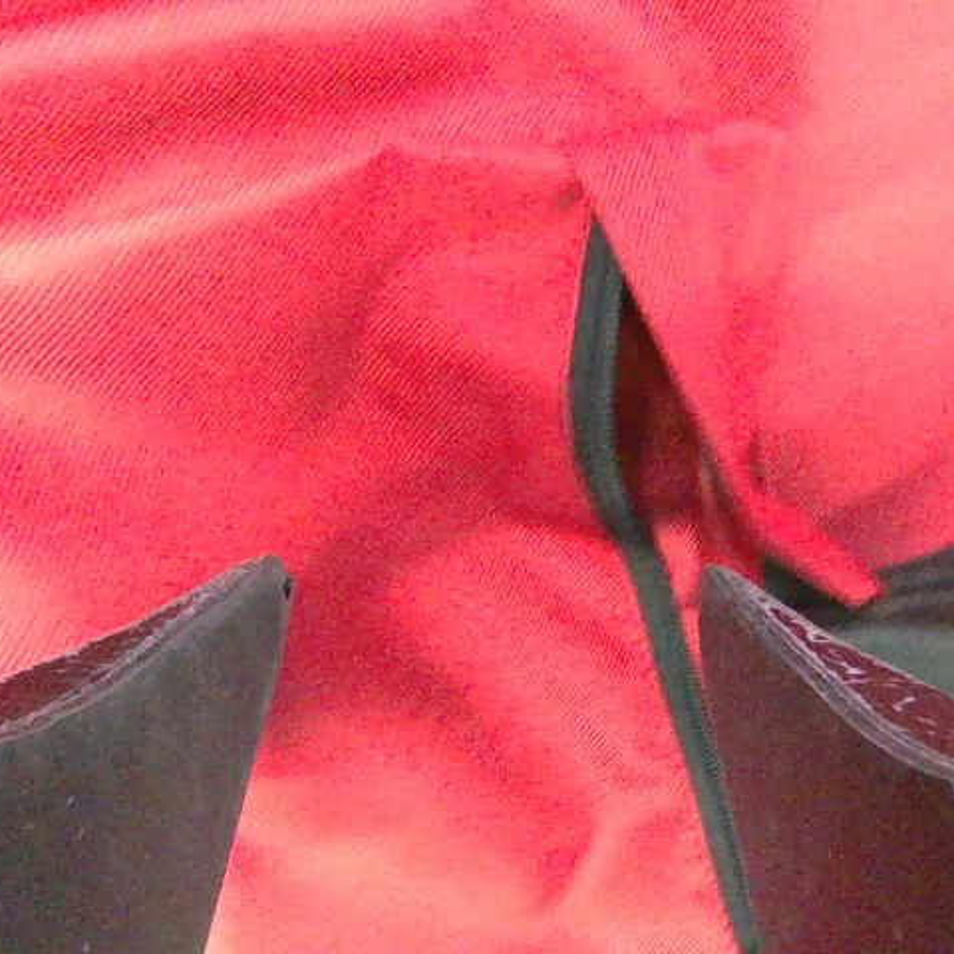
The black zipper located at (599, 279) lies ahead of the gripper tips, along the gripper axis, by 0.06 meters.
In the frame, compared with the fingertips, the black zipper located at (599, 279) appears higher.
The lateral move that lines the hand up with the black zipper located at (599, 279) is 0.02 meters right.
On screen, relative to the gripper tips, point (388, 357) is higher.
